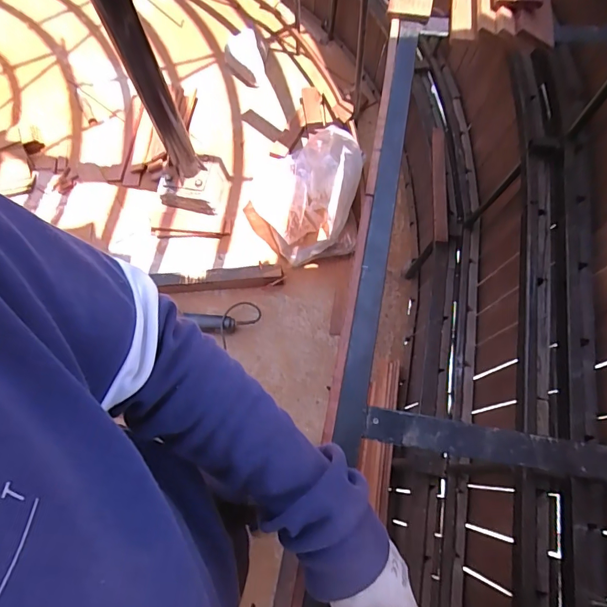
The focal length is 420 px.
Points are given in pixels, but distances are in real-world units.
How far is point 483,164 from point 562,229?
463 millimetres

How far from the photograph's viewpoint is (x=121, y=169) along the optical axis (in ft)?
5.130

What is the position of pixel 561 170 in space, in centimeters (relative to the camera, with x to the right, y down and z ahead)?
(51.0, -26.3, 82.5)

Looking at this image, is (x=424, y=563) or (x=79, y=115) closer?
(x=424, y=563)

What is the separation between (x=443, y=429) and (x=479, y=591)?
582mm

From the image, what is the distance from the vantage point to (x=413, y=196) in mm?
1575

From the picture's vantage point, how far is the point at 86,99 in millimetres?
1691

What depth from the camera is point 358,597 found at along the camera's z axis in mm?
318

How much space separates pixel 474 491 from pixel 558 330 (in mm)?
381

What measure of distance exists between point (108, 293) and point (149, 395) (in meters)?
0.090

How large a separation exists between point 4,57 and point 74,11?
0.363 metres

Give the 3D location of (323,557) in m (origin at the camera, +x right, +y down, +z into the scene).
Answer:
(0.016, 0.193, 0.315)

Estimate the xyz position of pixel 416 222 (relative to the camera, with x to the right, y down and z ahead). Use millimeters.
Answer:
(384, -273, 1420)

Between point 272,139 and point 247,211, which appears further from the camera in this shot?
point 272,139

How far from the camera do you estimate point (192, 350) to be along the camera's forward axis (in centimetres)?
34.6

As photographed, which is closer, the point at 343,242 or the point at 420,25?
the point at 420,25

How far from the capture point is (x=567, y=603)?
1.819ft

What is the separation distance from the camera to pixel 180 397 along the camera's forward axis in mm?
344

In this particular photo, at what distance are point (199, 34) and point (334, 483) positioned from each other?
79.33 inches

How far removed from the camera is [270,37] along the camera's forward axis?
1812 millimetres

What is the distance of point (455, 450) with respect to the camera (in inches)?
16.48

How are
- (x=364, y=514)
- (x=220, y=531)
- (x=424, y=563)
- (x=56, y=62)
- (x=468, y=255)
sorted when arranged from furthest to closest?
(x=56, y=62), (x=468, y=255), (x=424, y=563), (x=220, y=531), (x=364, y=514)

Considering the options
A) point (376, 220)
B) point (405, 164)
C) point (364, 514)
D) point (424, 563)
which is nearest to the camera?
point (364, 514)
